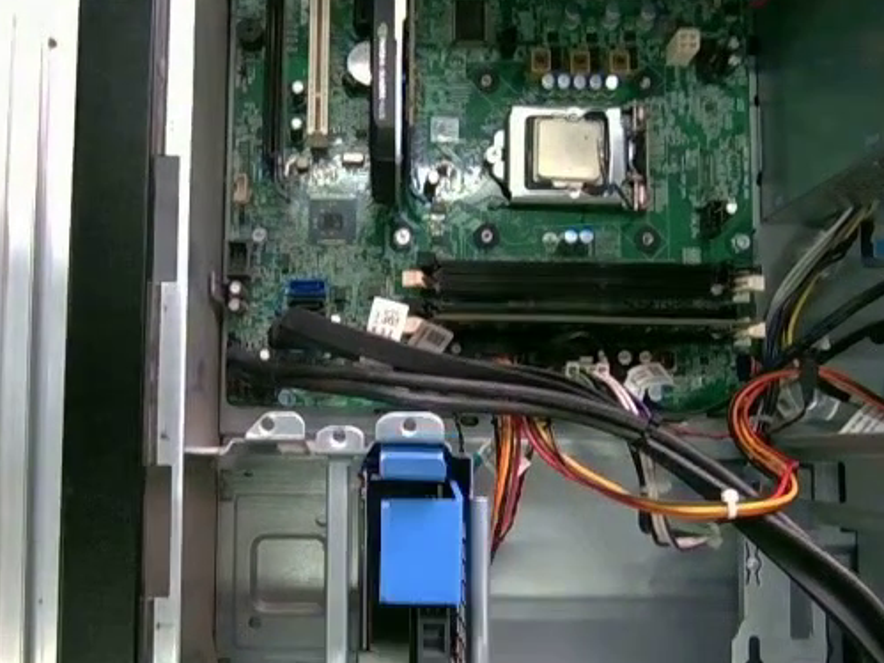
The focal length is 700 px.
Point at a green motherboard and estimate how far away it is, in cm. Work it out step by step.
Position in the image: (491, 46)
Opposite edges: (231, 167), (752, 167)
Apparent size = 752 - 231 = 521 px
Actual size ≈ 24.6 cm
Depth = focal length × actual size / apparent size = 700 × 24.6 / 521 = 33.1 cm
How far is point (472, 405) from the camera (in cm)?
25.0
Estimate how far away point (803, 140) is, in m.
0.303
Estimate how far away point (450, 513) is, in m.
0.178
